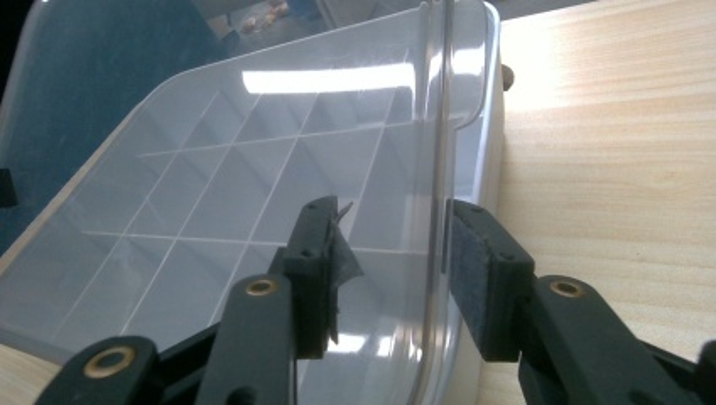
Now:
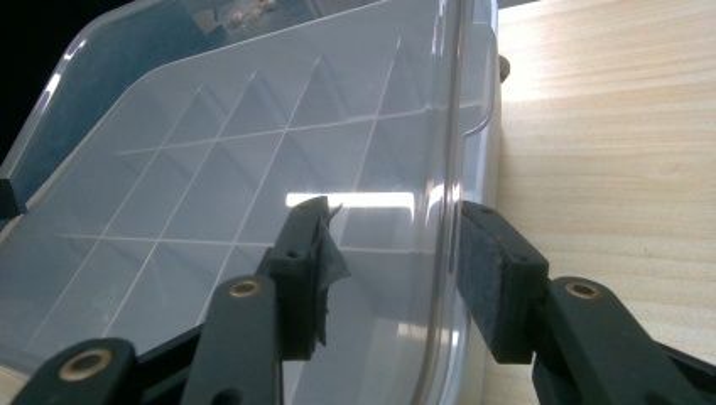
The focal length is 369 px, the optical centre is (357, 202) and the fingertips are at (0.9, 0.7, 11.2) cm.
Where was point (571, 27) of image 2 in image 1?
[575, 39]
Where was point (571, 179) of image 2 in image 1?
[570, 186]
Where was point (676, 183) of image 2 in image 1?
[670, 190]
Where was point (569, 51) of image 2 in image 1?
[573, 62]
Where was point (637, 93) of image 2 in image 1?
[636, 104]
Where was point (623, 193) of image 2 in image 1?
[619, 199]
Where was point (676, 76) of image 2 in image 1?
[674, 87]
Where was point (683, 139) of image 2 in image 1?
[678, 148]
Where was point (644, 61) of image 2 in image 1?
[643, 73]
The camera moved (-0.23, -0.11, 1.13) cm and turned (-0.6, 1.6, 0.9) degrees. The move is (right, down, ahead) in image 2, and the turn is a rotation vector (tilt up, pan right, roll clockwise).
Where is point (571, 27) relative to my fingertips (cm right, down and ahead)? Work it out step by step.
In image 1: (575, 39)
Lens distortion: small, but the point shifts too little to triangulate reliably
Estimated depth ~ 25.9 cm
Right of the camera ~ 15.2 cm
Down from the camera ~ -12.4 cm
From the fingertips = (right, down, depth) - fingertips = (15.2, -12.4, 25.9) - (0.9, 0.7, 11.2) = (14.3, -13.1, 14.7) cm
Between the fingers? no
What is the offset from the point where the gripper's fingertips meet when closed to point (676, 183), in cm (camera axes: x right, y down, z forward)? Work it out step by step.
In image 1: (670, 190)
Lens distortion: small
Without the rotation = (670, 190) rotated by (0.6, -1.6, -0.9) degrees = (653, 182)
Parallax in x = 653 - 676 = -23 px
Pixels from centre = 653 - 357 = 296 px
Depth = (focal length * move right - pixels from centre * move ahead) / parallax = (369 * (-0.23) - 296 * 1.13) / (-23) = (-84.87 - 334.48) / (-23) = -419.35 / (-23) = 18.2 cm
Right of the camera ~ 15.9 cm
Down from the camera ~ -0.9 cm
From the fingertips = (right, down, depth) - fingertips = (15.9, -0.9, 18.2) - (0.9, 0.7, 11.2) = (15.0, -1.6, 7.0) cm
Between the fingers? no
